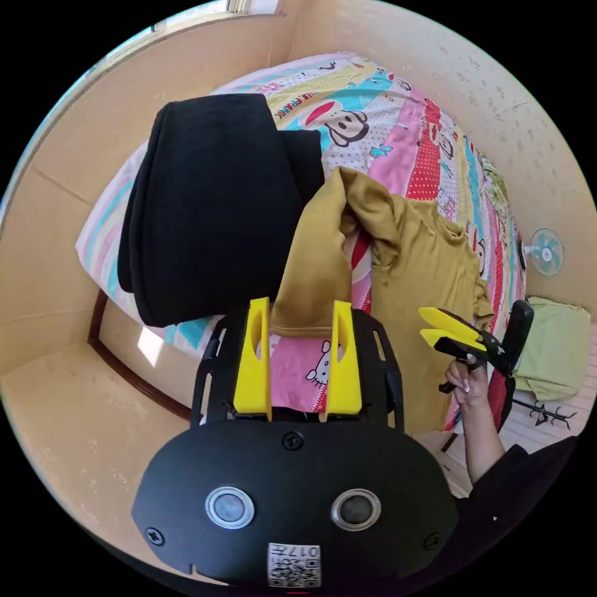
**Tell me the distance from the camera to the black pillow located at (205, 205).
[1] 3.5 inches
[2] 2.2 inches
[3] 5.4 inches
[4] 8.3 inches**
[3] 5.4 inches

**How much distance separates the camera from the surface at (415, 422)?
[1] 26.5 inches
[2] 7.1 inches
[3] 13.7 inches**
[3] 13.7 inches

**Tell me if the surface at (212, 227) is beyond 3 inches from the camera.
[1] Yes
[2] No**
[1] Yes

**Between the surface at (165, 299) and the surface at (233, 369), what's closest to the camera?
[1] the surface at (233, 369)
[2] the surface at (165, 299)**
[1] the surface at (233, 369)

